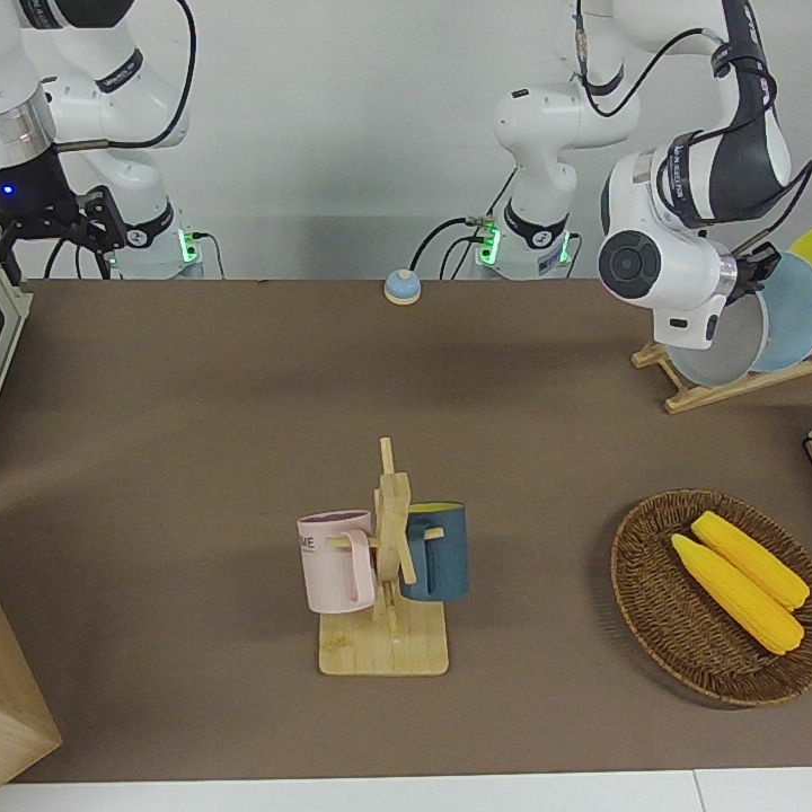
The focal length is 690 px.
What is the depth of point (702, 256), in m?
0.75
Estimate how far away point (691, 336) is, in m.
0.83
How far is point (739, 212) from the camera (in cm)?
69.5
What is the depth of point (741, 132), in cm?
67.2
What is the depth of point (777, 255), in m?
0.86
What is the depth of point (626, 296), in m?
0.75
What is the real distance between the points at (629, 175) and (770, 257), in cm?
25.7
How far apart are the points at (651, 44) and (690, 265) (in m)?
0.27
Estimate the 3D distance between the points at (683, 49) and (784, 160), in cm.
19.6
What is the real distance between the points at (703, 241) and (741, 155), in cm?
13.1
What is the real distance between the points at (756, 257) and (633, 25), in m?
0.32
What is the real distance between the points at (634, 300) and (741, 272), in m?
0.20
